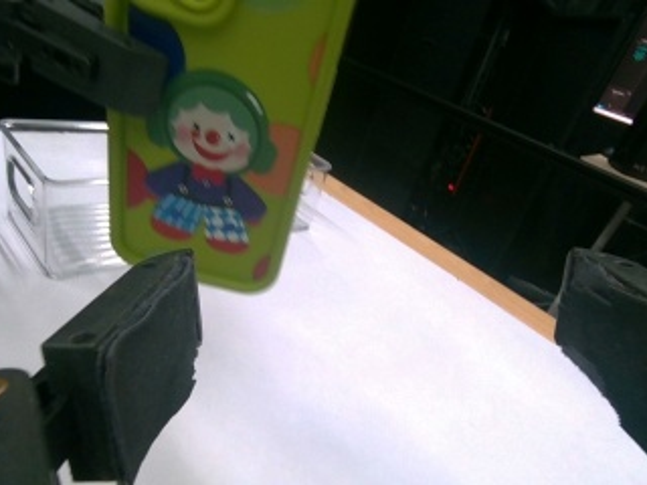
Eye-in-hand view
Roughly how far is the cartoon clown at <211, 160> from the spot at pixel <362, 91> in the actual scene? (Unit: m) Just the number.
1.598

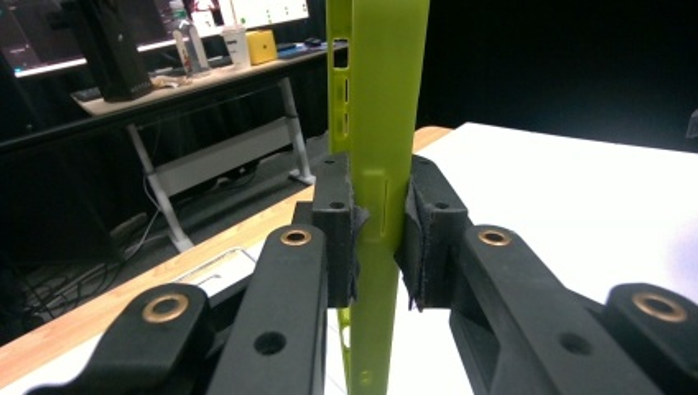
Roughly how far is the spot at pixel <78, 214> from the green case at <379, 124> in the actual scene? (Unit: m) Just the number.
1.712

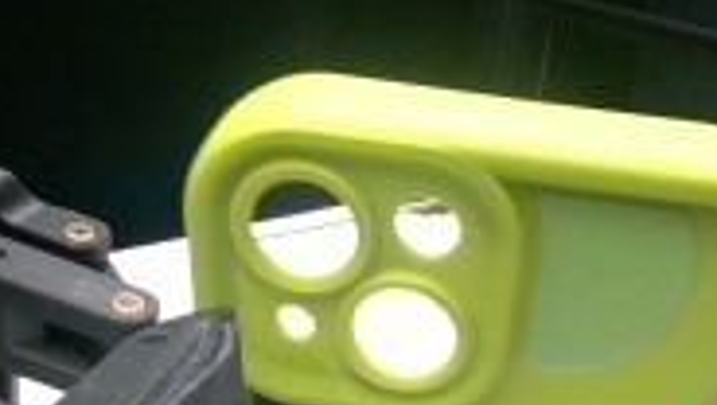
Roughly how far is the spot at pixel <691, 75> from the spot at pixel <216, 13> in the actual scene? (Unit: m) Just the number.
0.928

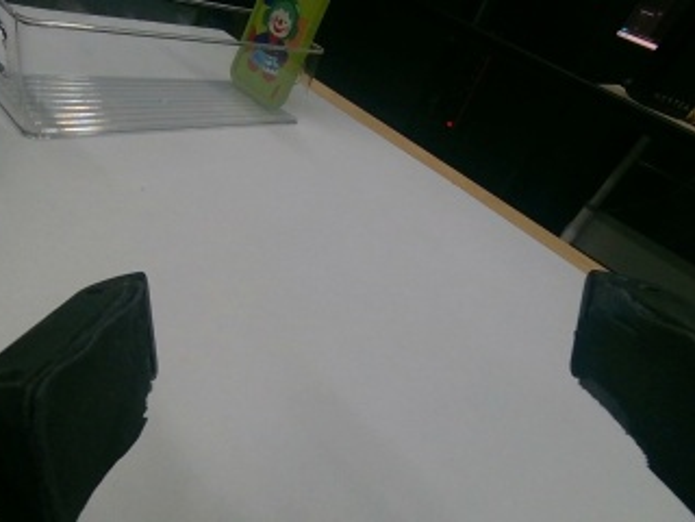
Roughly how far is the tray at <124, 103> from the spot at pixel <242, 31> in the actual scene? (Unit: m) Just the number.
0.164

